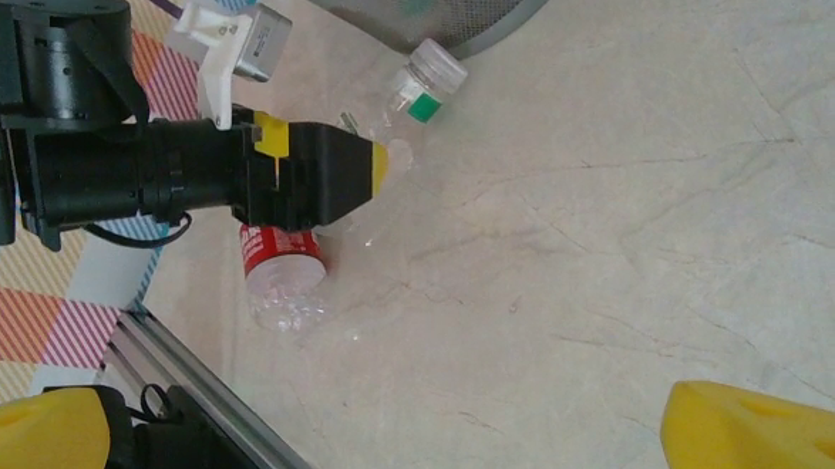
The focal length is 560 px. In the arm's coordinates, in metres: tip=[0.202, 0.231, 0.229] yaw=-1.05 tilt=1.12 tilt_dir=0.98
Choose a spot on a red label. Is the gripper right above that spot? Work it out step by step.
Red label: pixel (261, 243)
Going straight down, the gripper lands at: (736, 456)
Offset right in the image ≈ -0.272 m
Offset up in the image ≈ 0.162 m
Image right, in the arm's axes = (cos(yaw), sin(yaw)) = (cos(-1.05), sin(-1.05)) = (0.498, -0.867)
Image up, in the arm's axes = (-sin(yaw), cos(yaw)) = (0.867, 0.498)
Move = offset right · image right + offset up · image up = -0.272 · (0.498, -0.867) + 0.162 · (0.867, 0.498) = (0.005, 0.317) m
Goal = tip + move = (0.202, 0.231) + (0.005, 0.317) = (0.207, 0.548) m
Distance to move = √(0.005² + 0.317²) = 0.317 m
Lined up (within 0.02 m)? 0.317 ≥ 0.02, so no
